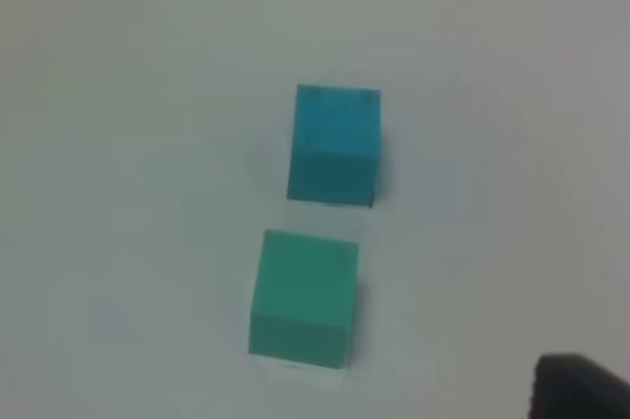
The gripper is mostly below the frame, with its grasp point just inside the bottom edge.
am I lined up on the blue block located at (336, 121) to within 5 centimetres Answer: no
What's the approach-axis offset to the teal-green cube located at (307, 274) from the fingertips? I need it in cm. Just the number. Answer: 22.1
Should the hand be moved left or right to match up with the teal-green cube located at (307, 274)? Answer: right
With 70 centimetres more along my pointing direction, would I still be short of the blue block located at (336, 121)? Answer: no
